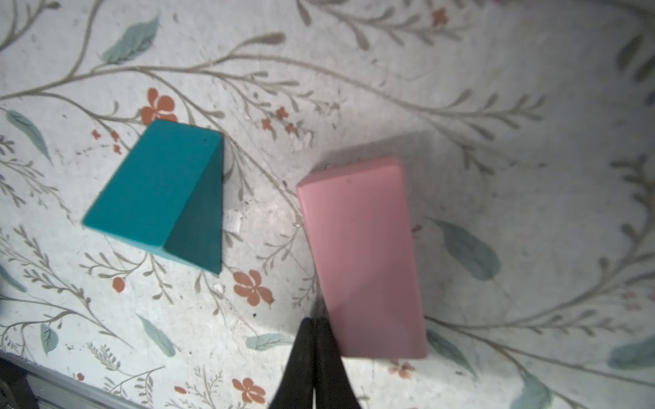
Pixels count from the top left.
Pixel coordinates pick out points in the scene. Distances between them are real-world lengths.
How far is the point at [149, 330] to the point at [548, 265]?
~179 millimeters
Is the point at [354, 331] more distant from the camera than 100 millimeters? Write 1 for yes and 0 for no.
0
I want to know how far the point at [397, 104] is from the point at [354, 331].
~67 millimeters
